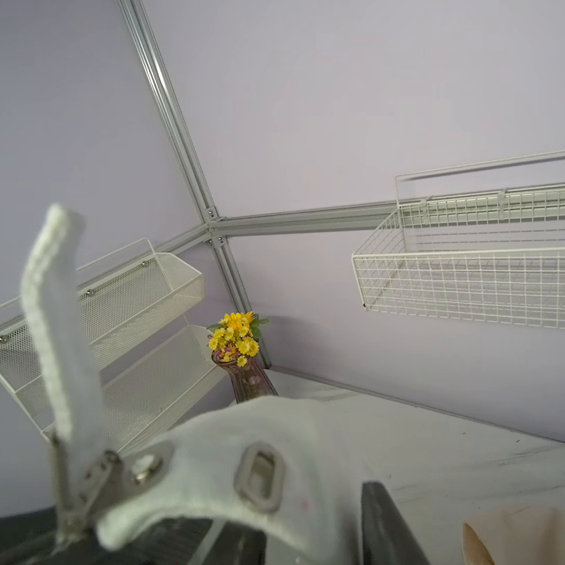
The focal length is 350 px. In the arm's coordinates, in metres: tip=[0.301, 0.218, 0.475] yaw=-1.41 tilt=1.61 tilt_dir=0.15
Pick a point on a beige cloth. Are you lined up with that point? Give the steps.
Beige cloth: pixel (542, 555)
Going straight down, the gripper lands at: (312, 502)
Offset right in the image ≈ 0.162 m
Offset up in the image ≈ 0.179 m (as if seen from straight overhead; perspective puts the point's pixel below the landing spot)
Image right, in the arm's axes = (cos(yaw), sin(yaw)) = (cos(-1.41), sin(-1.41)) = (0.160, -0.987)
Image up, in the arm's axes = (-sin(yaw), cos(yaw)) = (0.987, 0.160)
Move = offset right × image right + offset up × image up = 0.162 × (0.160, -0.987) + 0.179 × (0.987, 0.160) = (0.203, -0.131) m
Goal = tip + move = (0.301, 0.218) + (0.203, -0.131) = (0.504, 0.087) m
Length of the move = √(0.203² + (-0.131)²) = 0.242 m
Lined up (within 0.02 m)? 0.242 ≥ 0.02, so no
